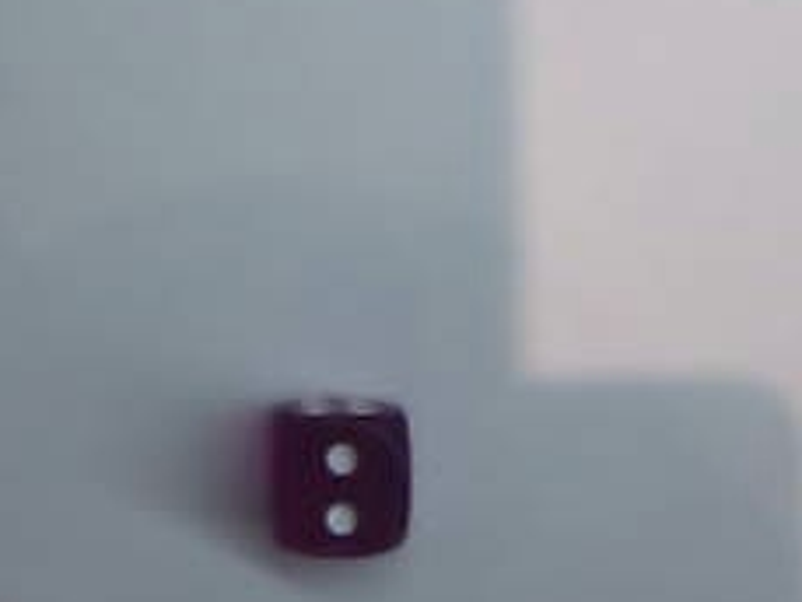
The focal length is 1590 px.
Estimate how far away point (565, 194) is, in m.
0.147
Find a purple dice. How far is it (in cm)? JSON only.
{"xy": [337, 449], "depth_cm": 13.2}
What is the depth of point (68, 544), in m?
0.141
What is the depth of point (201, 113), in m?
0.144
